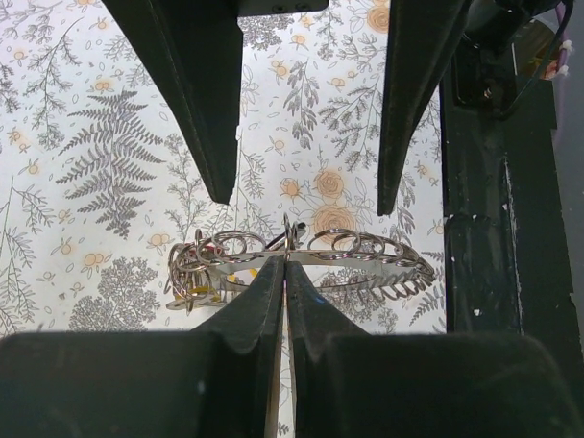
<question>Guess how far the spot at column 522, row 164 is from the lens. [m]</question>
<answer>around 0.395 metres</answer>
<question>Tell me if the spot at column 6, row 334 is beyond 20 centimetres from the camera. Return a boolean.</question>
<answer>true</answer>
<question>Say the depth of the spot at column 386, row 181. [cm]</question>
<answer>around 12.4 centimetres</answer>
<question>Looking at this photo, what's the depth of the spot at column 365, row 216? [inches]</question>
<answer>around 14.3 inches</answer>
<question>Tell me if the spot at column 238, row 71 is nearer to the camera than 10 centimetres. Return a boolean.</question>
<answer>false</answer>
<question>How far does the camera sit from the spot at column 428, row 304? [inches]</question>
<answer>around 13.5 inches</answer>
